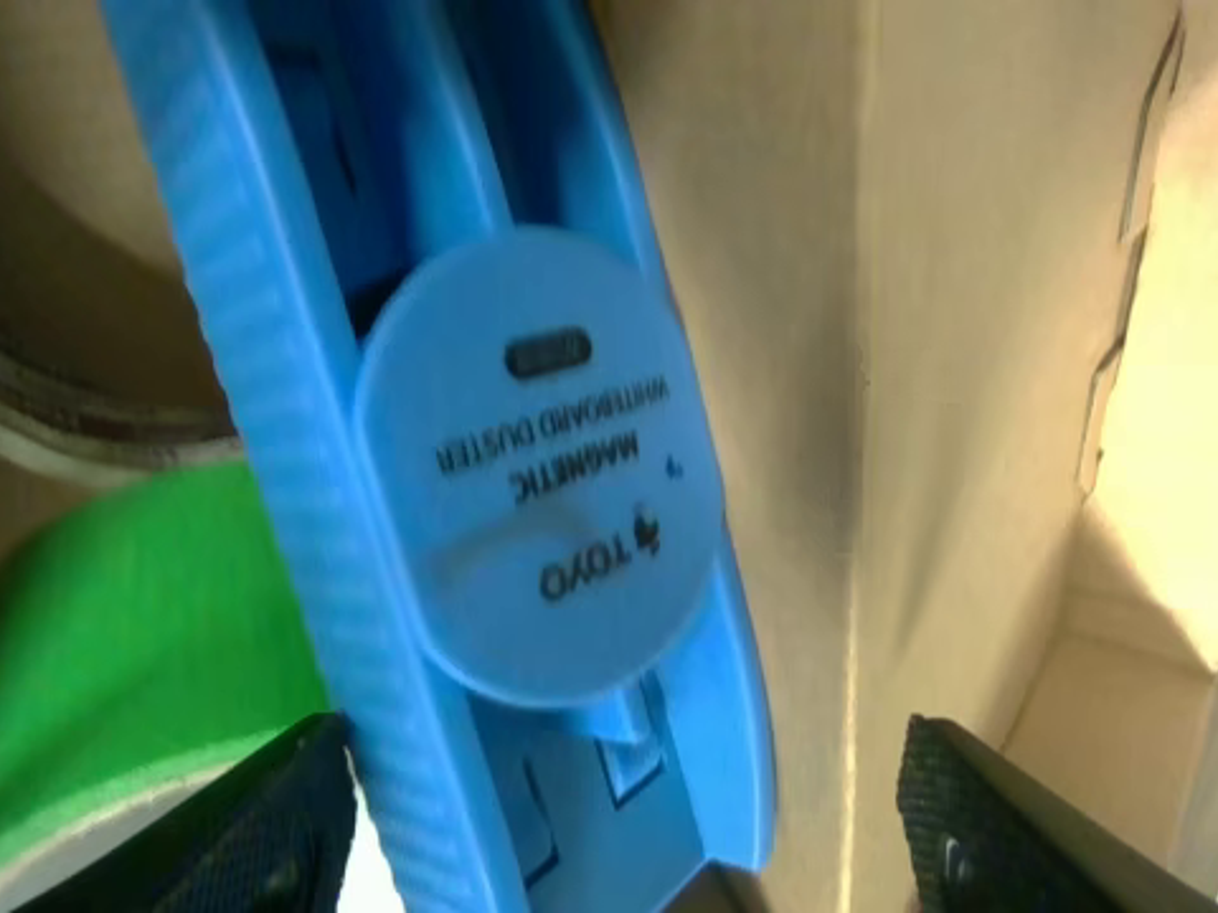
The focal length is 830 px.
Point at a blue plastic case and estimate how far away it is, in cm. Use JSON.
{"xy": [389, 138], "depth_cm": 8.6}
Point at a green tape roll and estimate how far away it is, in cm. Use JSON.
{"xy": [145, 673], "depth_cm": 10.2}
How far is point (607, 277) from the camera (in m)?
0.10
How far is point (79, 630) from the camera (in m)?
0.11
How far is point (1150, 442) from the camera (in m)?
0.19
